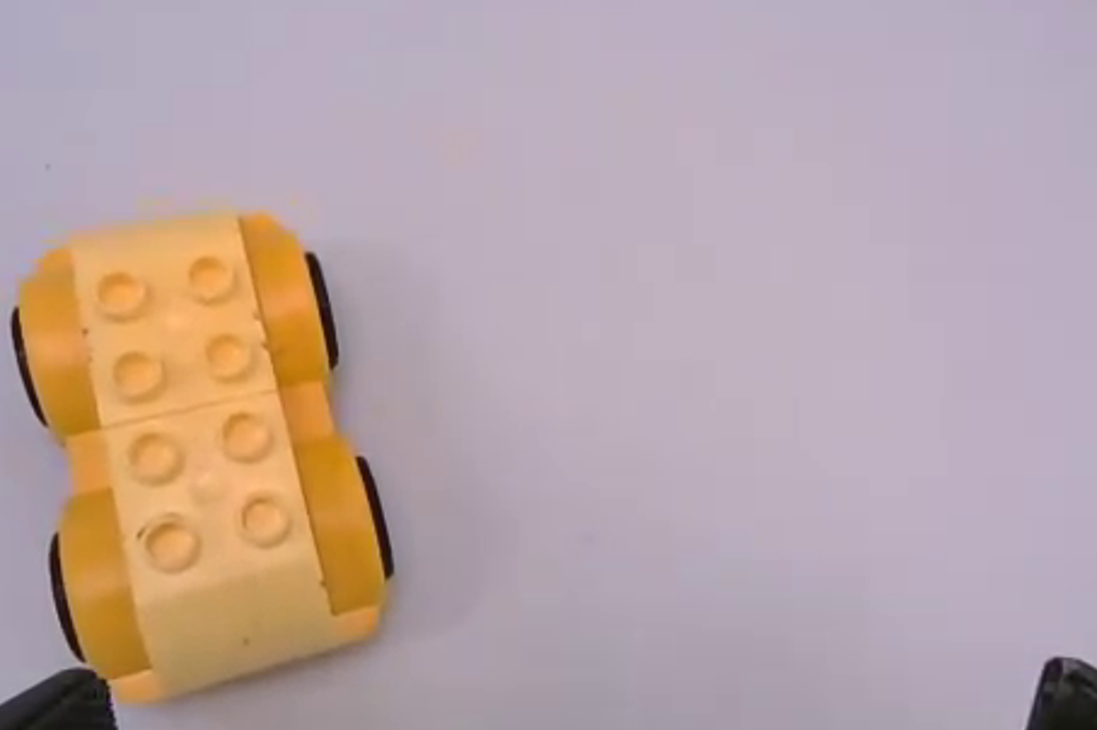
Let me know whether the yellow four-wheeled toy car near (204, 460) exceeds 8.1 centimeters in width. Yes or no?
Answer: no
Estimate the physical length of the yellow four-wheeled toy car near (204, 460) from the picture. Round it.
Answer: Estimated 9 centimeters.
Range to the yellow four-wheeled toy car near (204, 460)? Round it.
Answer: Roughly 17 centimeters from the viewpoint.
